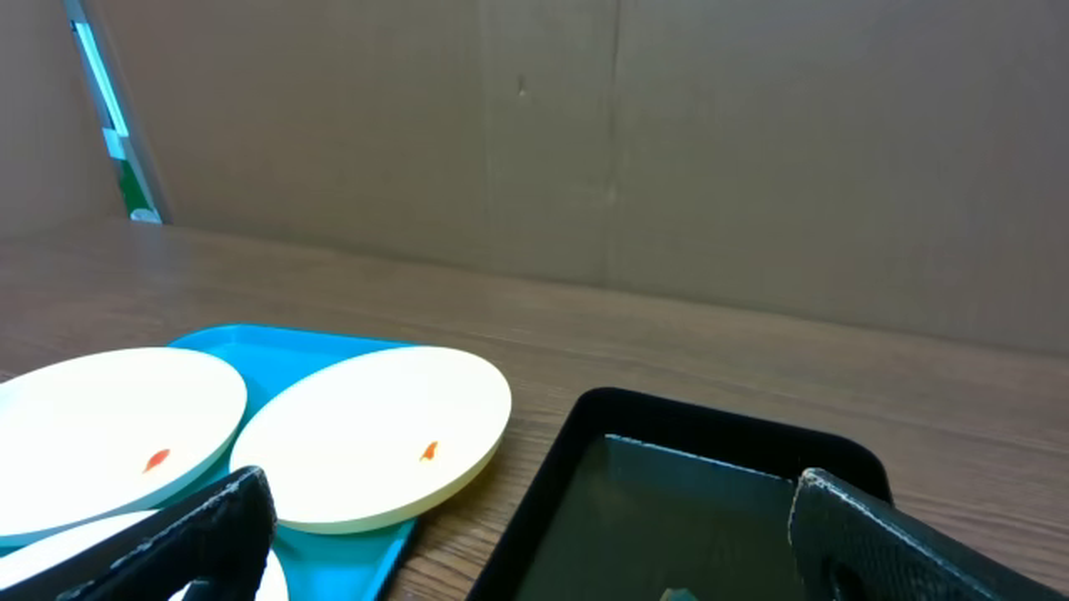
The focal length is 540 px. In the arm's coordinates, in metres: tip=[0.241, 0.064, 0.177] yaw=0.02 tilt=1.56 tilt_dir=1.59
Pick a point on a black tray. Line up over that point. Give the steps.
Black tray: at (702, 503)
Going straight down, the gripper lands: below the picture
Offset right in the picture ≈ 0.107 m
Offset up in the picture ≈ 0.176 m
Picture right, in the arm's axes = (cos(yaw), sin(yaw)) = (cos(0.02), sin(0.02)) = (1.000, 0.020)
Picture up, in the arm's axes = (-sin(yaw), cos(yaw)) = (-0.020, 1.000)
Move = offset right * picture right + offset up * picture up = 0.107 * (1.000, 0.020) + 0.176 * (-0.020, 1.000) = (0.103, 0.178) m
Target = tip + move = (0.241, 0.064) + (0.103, 0.178) = (0.344, 0.242) m
Length of the move = sqrt(0.103^2 + 0.178^2) = 0.206 m
Lined up before the move (within 0.02 m)? 0.206 >= 0.02, so no
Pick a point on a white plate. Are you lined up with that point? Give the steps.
White plate: at (376, 424)
Going straight down, the gripper lands: below the picture
Offset right in the picture ≈ -0.110 m
Offset up in the picture ≈ 0.242 m
Picture right, in the arm's axes = (cos(yaw), sin(yaw)) = (cos(0.02), sin(0.02)) = (1.000, 0.020)
Picture up, in the arm's axes = (-sin(yaw), cos(yaw)) = (-0.020, 1.000)
Move = offset right * picture right + offset up * picture up = -0.110 * (1.000, 0.020) + 0.242 * (-0.020, 1.000) = (-0.115, 0.240) m
Target = tip + move = (0.241, 0.064) + (-0.115, 0.240) = (0.126, 0.304) m
Length of the move = sqrt((-0.115)^2 + 0.240^2) = 0.266 m
Lined up (within 0.02 m)? 0.266 >= 0.02, so no
